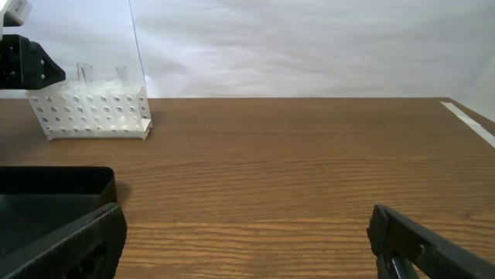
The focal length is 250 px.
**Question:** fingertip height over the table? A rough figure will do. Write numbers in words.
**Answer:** seventeen centimetres

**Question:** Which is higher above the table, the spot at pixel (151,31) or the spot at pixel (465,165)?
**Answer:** the spot at pixel (151,31)

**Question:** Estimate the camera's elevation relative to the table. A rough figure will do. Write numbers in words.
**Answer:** twenty-five centimetres

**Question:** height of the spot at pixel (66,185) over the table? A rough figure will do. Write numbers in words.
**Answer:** two centimetres

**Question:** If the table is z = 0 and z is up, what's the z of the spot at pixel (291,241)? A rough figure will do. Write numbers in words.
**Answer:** zero centimetres

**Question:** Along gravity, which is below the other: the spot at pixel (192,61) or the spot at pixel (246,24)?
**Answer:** the spot at pixel (192,61)

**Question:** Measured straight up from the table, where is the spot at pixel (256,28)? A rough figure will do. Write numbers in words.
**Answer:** sixteen centimetres

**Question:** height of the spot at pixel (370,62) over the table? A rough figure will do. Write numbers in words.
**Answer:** nine centimetres

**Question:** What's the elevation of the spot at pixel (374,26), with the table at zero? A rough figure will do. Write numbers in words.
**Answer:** seventeen centimetres

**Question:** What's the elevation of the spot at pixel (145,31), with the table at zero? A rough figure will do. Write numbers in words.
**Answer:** fifteen centimetres

